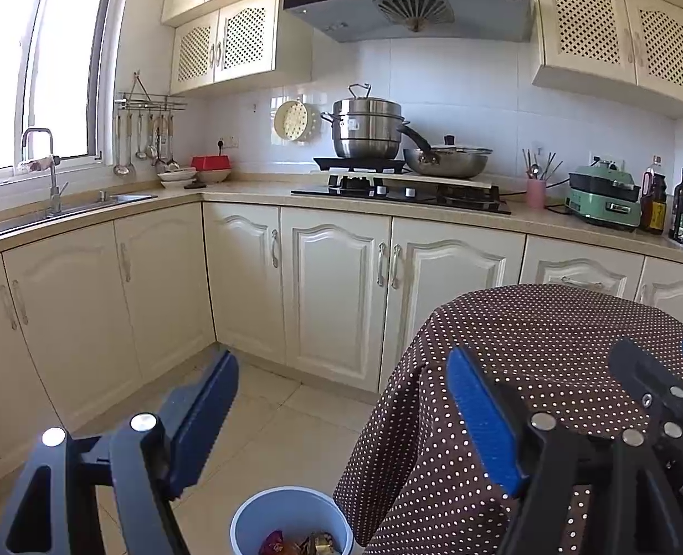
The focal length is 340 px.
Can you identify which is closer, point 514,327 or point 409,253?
point 514,327

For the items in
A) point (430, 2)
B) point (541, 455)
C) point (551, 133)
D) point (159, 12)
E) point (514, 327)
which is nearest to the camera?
point (541, 455)

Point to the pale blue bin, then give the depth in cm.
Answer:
(291,539), 68.0 cm

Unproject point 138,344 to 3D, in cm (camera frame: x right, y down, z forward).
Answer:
(-78.7, 26.9, 114.3)

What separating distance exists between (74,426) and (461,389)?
4.424 feet

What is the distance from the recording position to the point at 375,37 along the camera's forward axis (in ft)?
4.393

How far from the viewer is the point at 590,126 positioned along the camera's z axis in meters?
1.070

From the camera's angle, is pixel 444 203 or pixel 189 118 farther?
pixel 189 118

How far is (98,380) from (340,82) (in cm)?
169.4

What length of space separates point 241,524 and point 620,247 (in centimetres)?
119.8

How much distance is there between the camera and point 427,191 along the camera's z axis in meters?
1.238

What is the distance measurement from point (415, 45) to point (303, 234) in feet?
3.437

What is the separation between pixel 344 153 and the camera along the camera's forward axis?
1.276m

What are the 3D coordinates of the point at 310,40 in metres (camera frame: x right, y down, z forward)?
(-0.162, -1.227, 1.455)

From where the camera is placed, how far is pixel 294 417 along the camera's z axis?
124.8 centimetres

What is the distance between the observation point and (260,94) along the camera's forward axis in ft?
5.582

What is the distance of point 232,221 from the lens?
1301mm

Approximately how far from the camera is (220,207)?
4.286 ft
